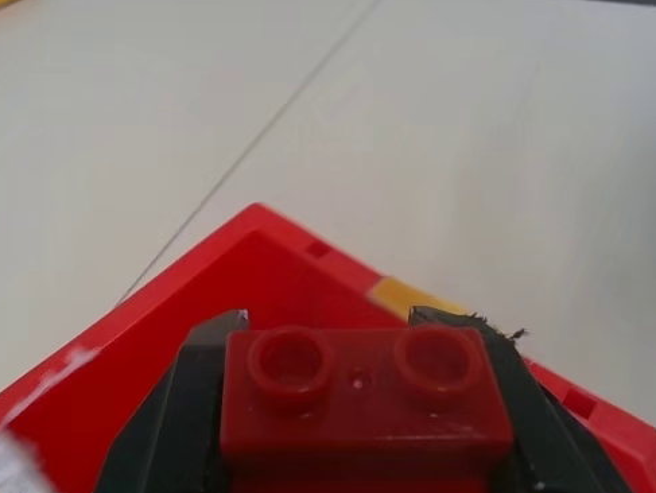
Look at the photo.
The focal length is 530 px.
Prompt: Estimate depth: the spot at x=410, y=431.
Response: 6.1 centimetres

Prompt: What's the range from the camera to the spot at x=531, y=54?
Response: 42.4 centimetres

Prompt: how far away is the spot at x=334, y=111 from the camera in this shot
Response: 36.8 centimetres

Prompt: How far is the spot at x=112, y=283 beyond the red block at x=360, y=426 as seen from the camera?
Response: 19.8 centimetres

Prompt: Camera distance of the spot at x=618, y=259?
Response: 27.7 centimetres

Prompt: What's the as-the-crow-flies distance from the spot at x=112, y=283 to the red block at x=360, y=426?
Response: 22.7 centimetres

